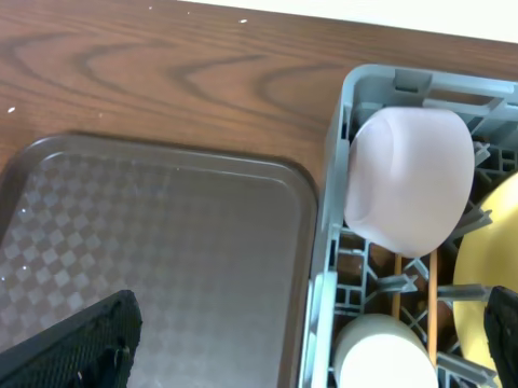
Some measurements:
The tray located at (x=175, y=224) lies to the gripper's left.
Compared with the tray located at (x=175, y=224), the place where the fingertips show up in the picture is lower.
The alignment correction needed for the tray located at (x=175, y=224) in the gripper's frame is 12.6 cm to the left and 9.5 cm down.
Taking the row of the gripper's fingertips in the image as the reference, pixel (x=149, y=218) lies above it.
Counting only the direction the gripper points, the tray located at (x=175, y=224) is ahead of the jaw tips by 21.8 cm.
